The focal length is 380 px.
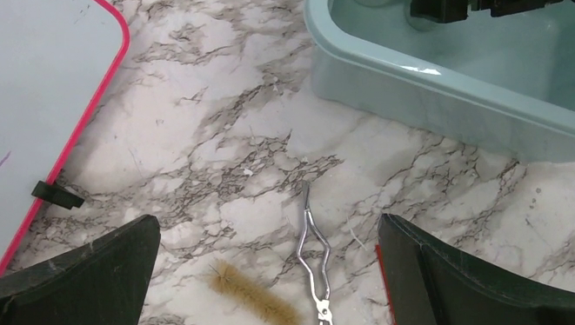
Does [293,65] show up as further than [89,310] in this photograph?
Yes

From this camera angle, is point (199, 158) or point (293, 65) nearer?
point (199, 158)

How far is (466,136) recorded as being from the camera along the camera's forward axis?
14.07 inches

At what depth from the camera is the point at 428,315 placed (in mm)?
98

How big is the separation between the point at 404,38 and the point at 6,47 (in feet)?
1.128

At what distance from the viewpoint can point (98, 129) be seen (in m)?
0.346

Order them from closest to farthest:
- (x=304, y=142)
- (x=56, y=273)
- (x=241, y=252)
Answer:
(x=56, y=273) → (x=241, y=252) → (x=304, y=142)

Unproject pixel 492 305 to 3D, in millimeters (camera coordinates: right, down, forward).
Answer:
(38, 27, 69)

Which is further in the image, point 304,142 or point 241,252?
point 304,142

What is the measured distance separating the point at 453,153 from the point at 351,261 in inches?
5.93

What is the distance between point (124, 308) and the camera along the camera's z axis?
114 mm

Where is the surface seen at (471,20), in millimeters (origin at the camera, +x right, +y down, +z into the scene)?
(195, -150, 400)

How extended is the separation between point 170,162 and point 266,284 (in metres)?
0.143

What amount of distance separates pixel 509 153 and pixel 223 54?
297 mm

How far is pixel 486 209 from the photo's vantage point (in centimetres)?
37.4

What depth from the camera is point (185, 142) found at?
1.157 ft

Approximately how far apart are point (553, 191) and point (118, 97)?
0.444 metres

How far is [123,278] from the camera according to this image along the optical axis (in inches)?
4.47

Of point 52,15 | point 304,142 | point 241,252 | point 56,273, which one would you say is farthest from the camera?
point 304,142

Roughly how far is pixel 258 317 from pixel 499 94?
260mm

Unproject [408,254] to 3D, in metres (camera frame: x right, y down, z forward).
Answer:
(0.037, 0.028, 0.114)

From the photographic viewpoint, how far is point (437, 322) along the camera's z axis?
0.306 ft

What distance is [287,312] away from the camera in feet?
1.048
